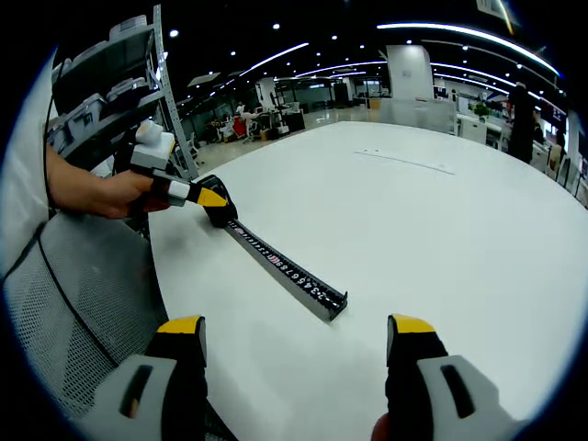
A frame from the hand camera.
the spot at pixel (230, 321) depth estimate (meters): 0.186
the spot at pixel (299, 197) camera depth (meters): 0.368
the spot at pixel (312, 118) camera distance (meters): 4.974
the spot at pixel (340, 94) depth (from camera) (meters): 5.407
